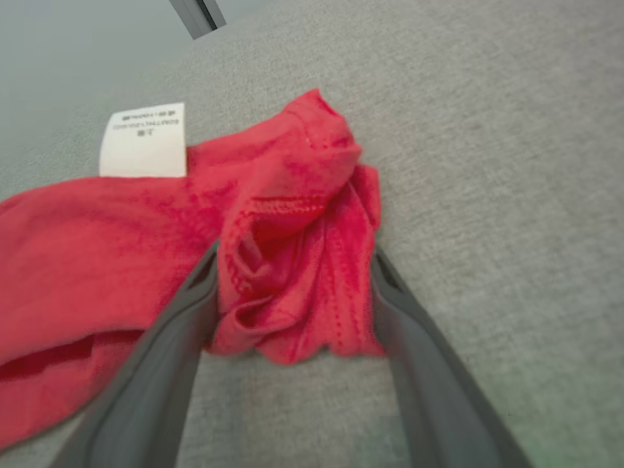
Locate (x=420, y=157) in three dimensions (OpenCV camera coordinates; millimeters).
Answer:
(37, -26, 111)

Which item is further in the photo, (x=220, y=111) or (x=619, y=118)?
(x=220, y=111)

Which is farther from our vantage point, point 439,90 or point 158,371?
point 439,90

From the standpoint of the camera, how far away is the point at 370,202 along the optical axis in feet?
0.34

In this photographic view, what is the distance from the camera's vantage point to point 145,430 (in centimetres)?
5.5

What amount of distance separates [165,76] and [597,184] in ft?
0.83

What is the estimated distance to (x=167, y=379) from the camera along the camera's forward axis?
0.06 meters

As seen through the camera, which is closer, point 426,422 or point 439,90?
point 426,422

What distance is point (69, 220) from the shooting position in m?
0.10

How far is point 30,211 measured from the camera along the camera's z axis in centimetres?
9.7

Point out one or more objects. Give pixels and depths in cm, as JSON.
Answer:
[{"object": "white tag", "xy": [142, 140], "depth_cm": 11.2}]

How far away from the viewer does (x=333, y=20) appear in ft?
0.61

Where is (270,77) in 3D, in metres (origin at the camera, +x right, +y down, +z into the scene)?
(-0.022, -0.085, 0.170)

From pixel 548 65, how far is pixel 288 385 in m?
0.14

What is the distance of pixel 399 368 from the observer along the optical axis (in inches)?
2.88

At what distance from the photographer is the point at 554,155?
97mm

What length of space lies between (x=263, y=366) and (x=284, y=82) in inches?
5.35

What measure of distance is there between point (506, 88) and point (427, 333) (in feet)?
0.32
